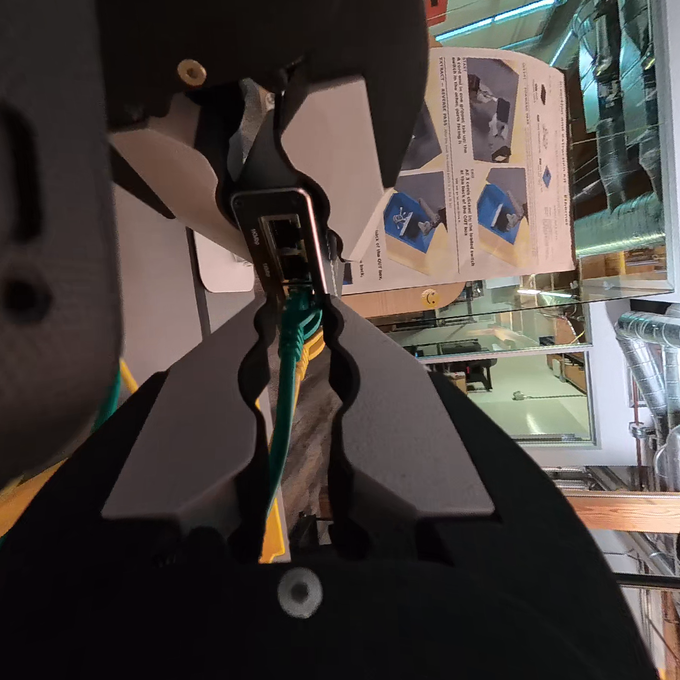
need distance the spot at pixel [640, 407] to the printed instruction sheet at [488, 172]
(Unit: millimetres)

Looks like 4168 mm.

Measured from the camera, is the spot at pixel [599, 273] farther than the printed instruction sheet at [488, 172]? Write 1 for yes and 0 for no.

1

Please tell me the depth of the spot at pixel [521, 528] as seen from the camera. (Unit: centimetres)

Maybe 6.6 cm.

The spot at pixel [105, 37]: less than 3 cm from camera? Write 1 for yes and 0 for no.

0

